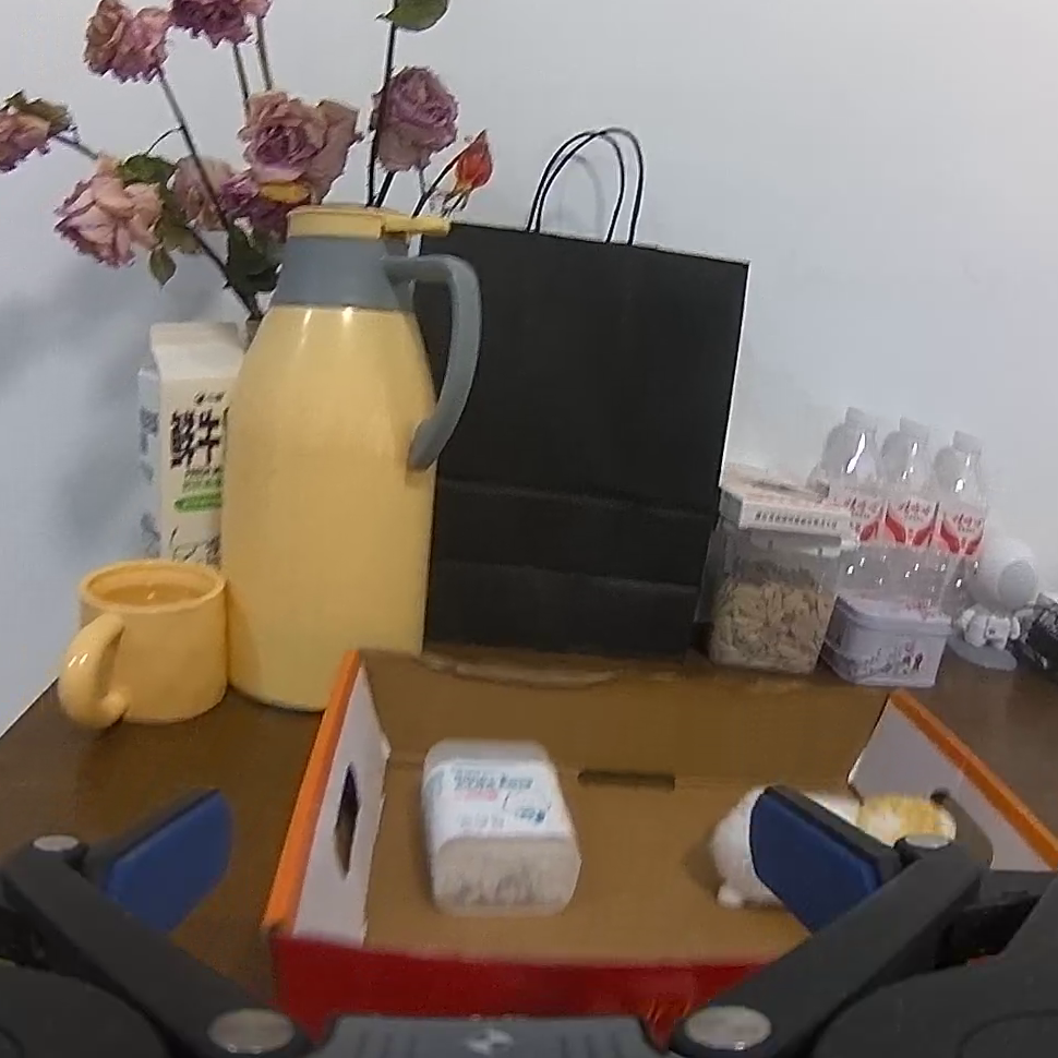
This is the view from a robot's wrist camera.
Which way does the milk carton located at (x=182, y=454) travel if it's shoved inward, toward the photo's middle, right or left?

right

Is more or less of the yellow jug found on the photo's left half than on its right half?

more

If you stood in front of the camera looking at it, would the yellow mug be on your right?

yes

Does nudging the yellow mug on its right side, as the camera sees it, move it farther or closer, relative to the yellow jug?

farther

